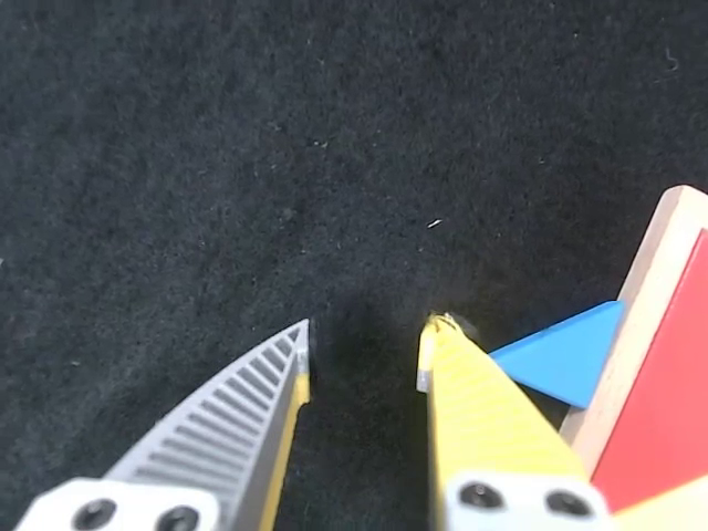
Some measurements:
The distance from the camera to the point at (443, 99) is 0.151 m.
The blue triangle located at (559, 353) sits 0.146 m from the camera.
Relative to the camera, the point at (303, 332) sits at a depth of 0.128 m.
